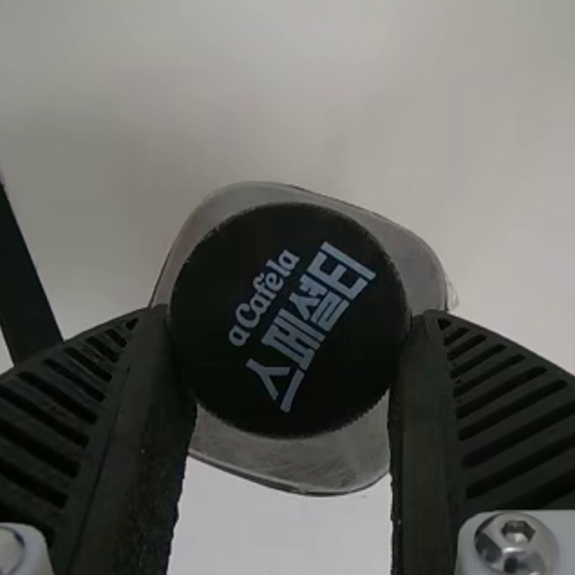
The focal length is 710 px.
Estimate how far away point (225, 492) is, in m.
0.267
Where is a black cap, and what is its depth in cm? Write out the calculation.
Position in the image: (288, 306)
Opposite edges: (178, 357), (401, 283)
Size in pixels = √((401 − 178)² + (357 − 283)²) = 235 px
Actual size ≈ 3.7 cm
Distance = focal length × actual size / size in pixels = 710 × 3.7 / 235 = 11.2 cm
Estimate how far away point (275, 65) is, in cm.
29.6
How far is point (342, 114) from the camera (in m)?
0.296
